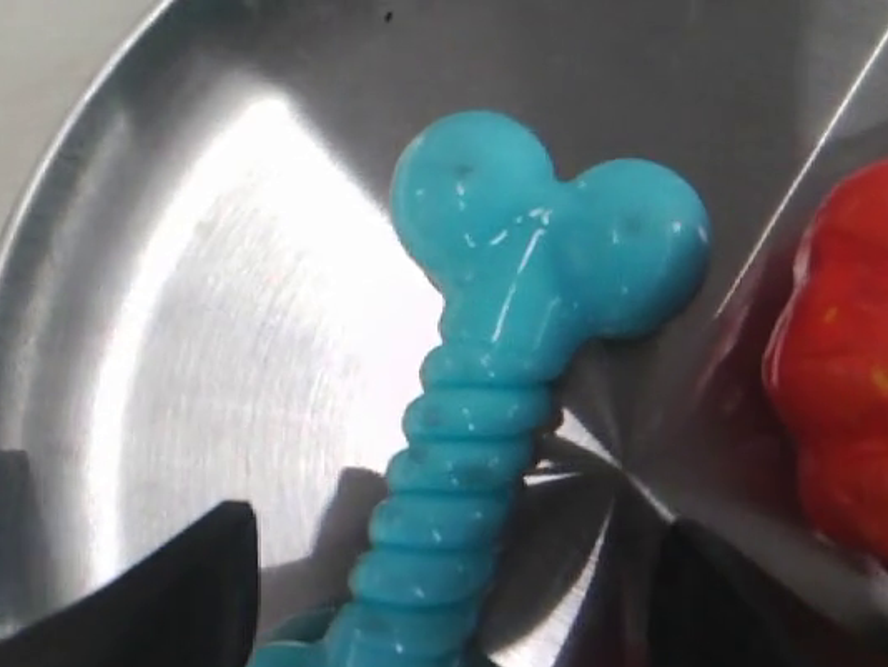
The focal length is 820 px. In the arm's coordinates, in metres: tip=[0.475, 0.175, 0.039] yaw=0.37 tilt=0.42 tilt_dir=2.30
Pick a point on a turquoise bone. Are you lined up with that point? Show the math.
Turquoise bone: pixel (484, 418)
Spot straight below the gripper: (465, 567)
Gap right in the image ≈ 0.003 m
Gap up in the image ≈ 0.026 m
Image right, in the arm's axes = (cos(yaw), sin(yaw)) = (cos(0.37), sin(0.37)) = (0.932, 0.362)
Image up, in the arm's axes = (-sin(yaw), cos(yaw)) = (-0.362, 0.932)
Move = gap right × image right + gap up × image up = 0.003 × (0.932, 0.362) + 0.026 × (-0.362, 0.932) = (-0.007, 0.025) m
Target = tip + move = (0.475, 0.175) + (-0.007, 0.025) = (0.468, 0.200) m
Length of the move = √((-0.007)² + 0.025²) = 0.026 m
Lined up (within 0.02 m)? 0.026 ≥ 0.02, so no
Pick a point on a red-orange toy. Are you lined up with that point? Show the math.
Red-orange toy: pixel (883, 383)
Spot straight below the gripper: (465, 567)
Gap right in the image ≈ 0.062 m
Gap up in the image ≈ 0.033 m
Image right, in the arm's axes = (cos(yaw), sin(yaw)) = (cos(0.37), sin(0.37)) = (0.932, 0.362)
Image up, in the arm's axes = (-sin(yaw), cos(yaw)) = (-0.362, 0.932)
Move = gap right × image right + gap up × image up = 0.062 × (0.932, 0.362) + 0.033 × (-0.362, 0.932) = (0.046, 0.053) m
Target = tip + move = (0.475, 0.175) + (0.046, 0.053) = (0.521, 0.228) m
Length of the move = √(0.046² + 0.053²) = 0.070 m
Lined up (within 0.02 m)? 0.070 ≥ 0.02, so no
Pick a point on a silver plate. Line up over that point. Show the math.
Silver plate: pixel (195, 318)
Spot straight below the gripper: (465, 567)
Gap right in the image ≈ -0.059 m
Gap up in the image ≈ 0.044 m
Image right, in the arm's axes = (cos(yaw), sin(yaw)) = (cos(0.37), sin(0.37)) = (0.932, 0.362)
Image up, in the arm's axes = (-sin(yaw), cos(yaw)) = (-0.362, 0.932)
Move = gap right × image right + gap up × image up = -0.059 × (0.932, 0.362) + 0.044 × (-0.362, 0.932) = (-0.071, 0.020) m
Target = tip + move = (0.475, 0.175) + (-0.071, 0.020) = (0.404, 0.195) m
Length of the move = √((-0.071)² + 0.020²) = 0.074 m
Already lined up (within 0.02 m)? 0.074 ≥ 0.02, so no
